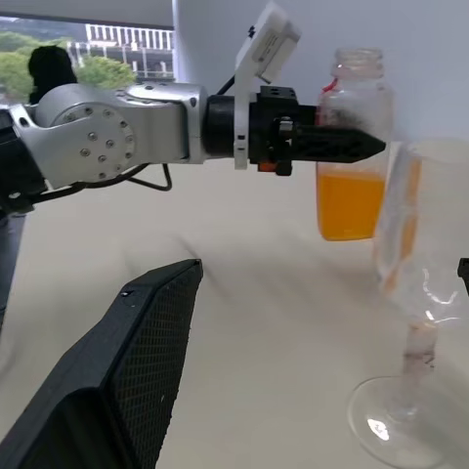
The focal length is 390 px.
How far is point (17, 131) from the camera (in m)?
0.26
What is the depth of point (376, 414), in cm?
25.2
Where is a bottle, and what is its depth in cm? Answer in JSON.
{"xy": [357, 102], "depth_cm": 31.3}
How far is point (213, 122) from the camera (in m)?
0.31
